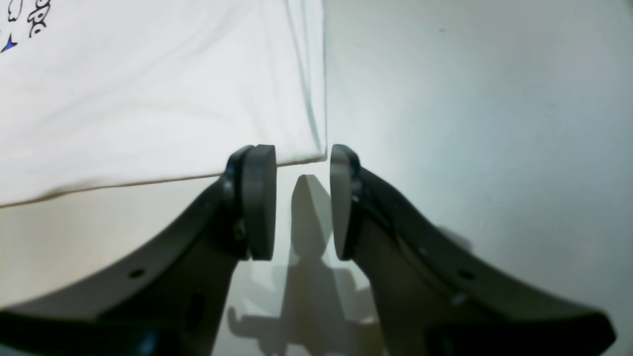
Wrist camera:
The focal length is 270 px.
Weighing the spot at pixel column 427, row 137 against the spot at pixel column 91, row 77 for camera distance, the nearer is the spot at pixel column 427, row 137.
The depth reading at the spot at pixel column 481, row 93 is 13.5 cm.
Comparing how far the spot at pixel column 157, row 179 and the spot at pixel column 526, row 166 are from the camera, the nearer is the spot at pixel column 526, row 166.
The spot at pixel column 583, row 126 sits 12.2 cm from the camera.
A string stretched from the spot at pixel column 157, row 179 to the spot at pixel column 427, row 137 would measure 17.5 cm.
